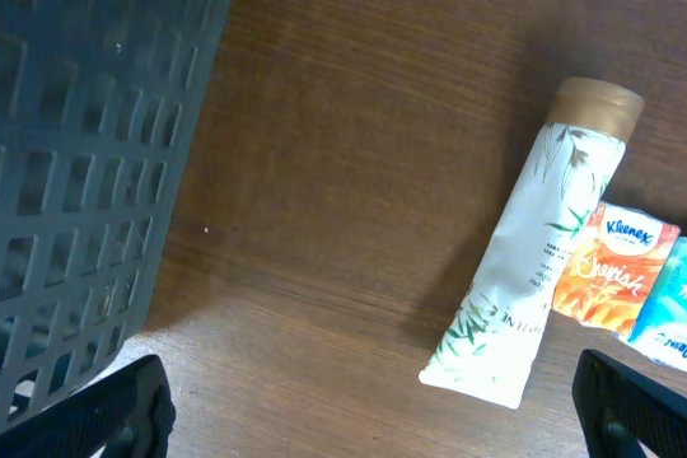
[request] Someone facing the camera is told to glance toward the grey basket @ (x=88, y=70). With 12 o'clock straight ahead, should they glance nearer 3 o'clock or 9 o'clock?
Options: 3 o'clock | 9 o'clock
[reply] 3 o'clock
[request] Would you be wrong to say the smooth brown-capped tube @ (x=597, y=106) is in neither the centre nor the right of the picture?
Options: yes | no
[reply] yes
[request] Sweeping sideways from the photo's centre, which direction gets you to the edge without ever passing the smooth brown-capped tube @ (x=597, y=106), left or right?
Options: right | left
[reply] left
